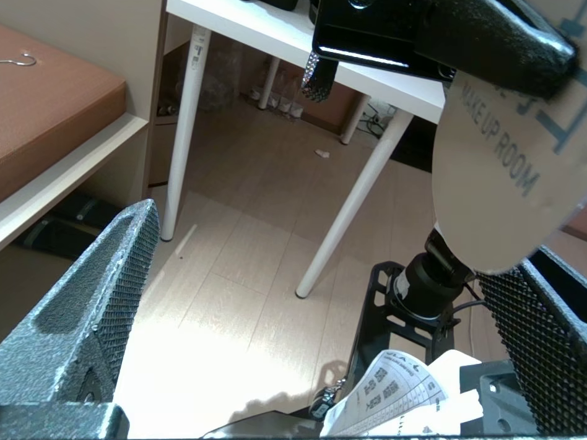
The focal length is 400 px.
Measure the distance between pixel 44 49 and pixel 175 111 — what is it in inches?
17.37

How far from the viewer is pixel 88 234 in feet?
3.438

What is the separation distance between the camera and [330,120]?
203.4 centimetres

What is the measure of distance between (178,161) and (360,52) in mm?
965

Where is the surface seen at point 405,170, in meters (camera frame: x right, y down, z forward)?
(0.564, -0.250, 2.074)

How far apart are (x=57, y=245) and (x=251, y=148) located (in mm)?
934

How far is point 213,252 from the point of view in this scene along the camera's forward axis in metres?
1.268

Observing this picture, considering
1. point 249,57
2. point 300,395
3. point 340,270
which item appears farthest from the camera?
point 249,57

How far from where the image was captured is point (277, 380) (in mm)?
1046

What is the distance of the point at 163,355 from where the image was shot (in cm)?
98.7

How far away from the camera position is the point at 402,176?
2.022m

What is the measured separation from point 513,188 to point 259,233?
1.318 meters

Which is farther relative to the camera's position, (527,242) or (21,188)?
(21,188)

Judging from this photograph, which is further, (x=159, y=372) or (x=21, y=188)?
(x=159, y=372)

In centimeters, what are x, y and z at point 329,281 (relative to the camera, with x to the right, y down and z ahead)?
(11.9, 20.7, 135.3)

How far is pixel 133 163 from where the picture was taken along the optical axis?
1040mm

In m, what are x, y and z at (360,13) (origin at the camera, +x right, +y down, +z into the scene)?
(0.023, -0.072, 0.141)

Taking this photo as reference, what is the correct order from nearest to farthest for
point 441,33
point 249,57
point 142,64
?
point 441,33
point 142,64
point 249,57

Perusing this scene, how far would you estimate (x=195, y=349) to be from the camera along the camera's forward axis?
3.362ft

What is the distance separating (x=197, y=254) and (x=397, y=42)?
1163mm

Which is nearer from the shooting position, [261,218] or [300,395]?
[300,395]

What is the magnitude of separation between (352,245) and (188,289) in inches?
25.63

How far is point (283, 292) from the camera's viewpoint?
1.254 meters
